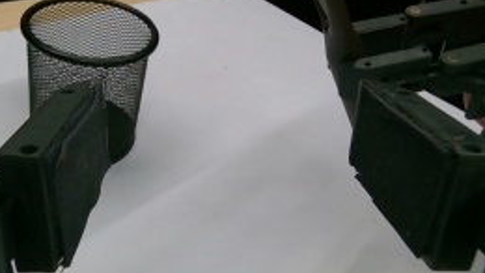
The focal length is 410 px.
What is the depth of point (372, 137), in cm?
9.3
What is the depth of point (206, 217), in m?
0.293
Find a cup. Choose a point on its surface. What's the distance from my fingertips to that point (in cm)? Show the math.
Where the fingertips would meet: at (241, 115), depth ≈ 11.2 cm
Cup: at (90, 38), depth ≈ 30.8 cm
Ahead = object depth − fingertip depth = 30.8 − 11.2 = 19.6 cm
Right of the fingertips ≈ -9.7 cm
Down from the fingertips ≈ -5.5 cm
Straight-line distance = √(ahead² + right² + down²) = √(19.6² + (-9.7)² + (-5.5)²) = 22.5 cm
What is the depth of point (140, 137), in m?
0.342
